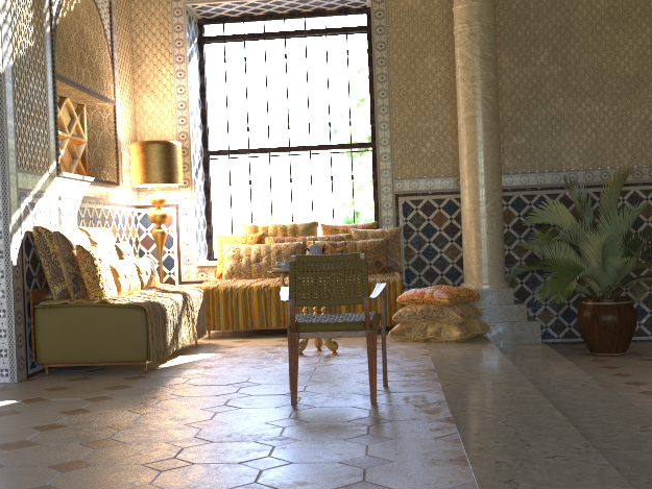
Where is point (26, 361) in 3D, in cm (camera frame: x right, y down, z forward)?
(-311, 121, 944)

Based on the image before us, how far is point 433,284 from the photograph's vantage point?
1381cm

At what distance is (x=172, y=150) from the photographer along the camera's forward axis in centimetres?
1303

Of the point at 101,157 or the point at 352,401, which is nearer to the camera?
the point at 352,401

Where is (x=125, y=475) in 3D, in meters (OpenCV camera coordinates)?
(-1.17, 1.35, 5.33)

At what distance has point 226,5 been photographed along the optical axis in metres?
14.2

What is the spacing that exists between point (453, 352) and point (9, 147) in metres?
5.23

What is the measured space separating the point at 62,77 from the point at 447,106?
5733 mm

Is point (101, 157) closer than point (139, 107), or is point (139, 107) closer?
point (101, 157)

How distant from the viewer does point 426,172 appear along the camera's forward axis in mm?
13802

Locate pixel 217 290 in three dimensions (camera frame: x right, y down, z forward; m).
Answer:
(-1.50, 0.63, 12.70)

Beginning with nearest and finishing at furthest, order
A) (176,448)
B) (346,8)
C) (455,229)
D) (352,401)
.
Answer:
(176,448)
(352,401)
(455,229)
(346,8)

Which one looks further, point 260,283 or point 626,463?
point 260,283

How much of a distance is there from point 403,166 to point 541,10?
9.87 feet

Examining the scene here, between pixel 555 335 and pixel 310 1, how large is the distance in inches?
246

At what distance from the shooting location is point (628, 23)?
1359cm

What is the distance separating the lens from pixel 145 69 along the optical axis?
14.1 meters

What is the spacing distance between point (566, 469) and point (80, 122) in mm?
9080

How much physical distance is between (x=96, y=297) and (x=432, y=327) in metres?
4.17

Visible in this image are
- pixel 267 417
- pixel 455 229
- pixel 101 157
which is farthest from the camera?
pixel 455 229

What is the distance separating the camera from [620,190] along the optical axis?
12345 millimetres

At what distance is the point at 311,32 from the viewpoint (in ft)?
48.7

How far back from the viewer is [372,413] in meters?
6.97
